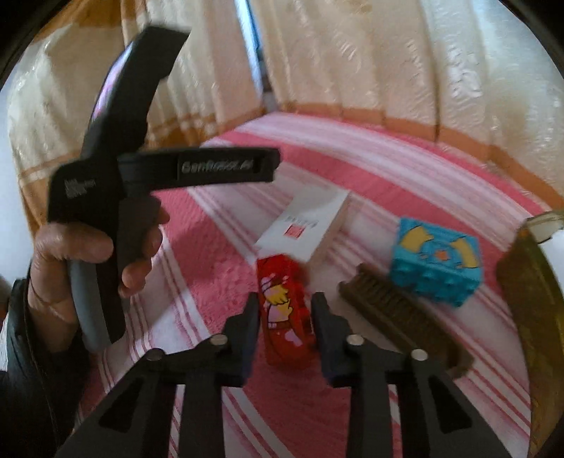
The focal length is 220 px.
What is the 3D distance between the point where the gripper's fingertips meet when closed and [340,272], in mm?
45

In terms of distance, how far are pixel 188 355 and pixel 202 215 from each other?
0.614ft

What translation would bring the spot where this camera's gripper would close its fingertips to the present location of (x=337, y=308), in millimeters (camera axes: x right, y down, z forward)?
(33, 5, 1)

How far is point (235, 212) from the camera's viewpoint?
0.216m

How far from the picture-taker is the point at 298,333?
3.29 inches

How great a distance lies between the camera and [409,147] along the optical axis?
257mm

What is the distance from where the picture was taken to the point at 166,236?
0.213 meters

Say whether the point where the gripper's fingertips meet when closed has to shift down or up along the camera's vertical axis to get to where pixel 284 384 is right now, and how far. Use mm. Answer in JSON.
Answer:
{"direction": "down", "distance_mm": 44}

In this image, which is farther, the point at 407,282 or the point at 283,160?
the point at 283,160

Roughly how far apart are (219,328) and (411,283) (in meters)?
0.127

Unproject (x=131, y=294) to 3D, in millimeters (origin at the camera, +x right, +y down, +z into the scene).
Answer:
(-104, 35, 117)

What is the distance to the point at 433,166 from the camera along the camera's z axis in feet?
0.716

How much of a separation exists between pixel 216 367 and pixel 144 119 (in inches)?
4.35

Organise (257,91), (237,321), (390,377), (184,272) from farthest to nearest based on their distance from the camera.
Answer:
1. (257,91)
2. (184,272)
3. (237,321)
4. (390,377)

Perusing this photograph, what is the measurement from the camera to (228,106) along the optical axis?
1.331 ft

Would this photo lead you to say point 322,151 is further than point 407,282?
Yes

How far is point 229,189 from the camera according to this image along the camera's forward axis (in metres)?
0.250

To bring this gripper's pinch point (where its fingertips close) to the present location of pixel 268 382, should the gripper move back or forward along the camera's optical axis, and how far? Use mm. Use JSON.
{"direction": "back", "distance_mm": 24}

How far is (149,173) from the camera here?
0.079 meters

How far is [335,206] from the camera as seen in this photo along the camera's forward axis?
154 mm

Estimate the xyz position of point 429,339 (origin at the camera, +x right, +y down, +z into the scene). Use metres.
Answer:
(0.079, 0.052, 0.089)

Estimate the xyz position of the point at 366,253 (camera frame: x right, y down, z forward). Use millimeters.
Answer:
(61, 8, 154)

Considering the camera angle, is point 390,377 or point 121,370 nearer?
point 390,377

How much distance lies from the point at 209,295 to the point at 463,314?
0.606ft

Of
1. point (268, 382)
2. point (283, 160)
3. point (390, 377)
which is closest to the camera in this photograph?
point (390, 377)

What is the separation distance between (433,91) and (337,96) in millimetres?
192

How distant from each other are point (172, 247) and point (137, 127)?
5.67 inches
